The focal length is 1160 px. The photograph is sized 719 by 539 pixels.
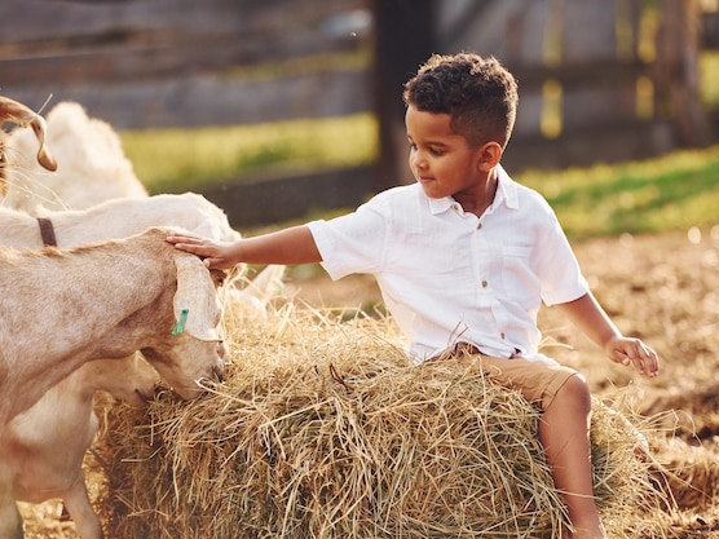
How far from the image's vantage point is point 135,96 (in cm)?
1038

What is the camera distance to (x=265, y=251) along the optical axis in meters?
3.99

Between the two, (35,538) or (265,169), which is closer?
(35,538)

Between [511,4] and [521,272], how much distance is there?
28.0 feet

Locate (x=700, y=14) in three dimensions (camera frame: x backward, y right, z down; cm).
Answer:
(-1295, 383, -286)

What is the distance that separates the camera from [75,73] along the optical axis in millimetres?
9890

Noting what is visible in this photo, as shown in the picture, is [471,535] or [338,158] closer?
[471,535]

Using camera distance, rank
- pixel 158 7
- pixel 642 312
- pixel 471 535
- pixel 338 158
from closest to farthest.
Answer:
pixel 471 535 < pixel 642 312 < pixel 158 7 < pixel 338 158

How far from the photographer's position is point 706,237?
8.97 meters

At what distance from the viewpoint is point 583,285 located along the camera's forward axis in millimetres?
4221

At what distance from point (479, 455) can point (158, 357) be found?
116cm

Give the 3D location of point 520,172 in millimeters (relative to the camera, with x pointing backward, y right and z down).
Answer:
(-11840, 1650, -994)

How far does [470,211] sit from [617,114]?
29.9ft

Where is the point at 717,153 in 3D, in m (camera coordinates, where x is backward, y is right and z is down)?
(-11.84, 3.67, -1.20)

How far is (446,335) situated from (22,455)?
153 cm

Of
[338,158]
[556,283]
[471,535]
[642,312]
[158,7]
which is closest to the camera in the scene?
[471,535]

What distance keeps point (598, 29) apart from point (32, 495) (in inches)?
395

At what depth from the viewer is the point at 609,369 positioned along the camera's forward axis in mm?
6043

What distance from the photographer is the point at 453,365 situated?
387 centimetres

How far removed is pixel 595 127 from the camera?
1256 cm

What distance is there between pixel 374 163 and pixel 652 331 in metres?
4.76

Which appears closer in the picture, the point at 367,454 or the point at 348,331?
the point at 367,454

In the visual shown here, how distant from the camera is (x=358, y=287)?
7969mm
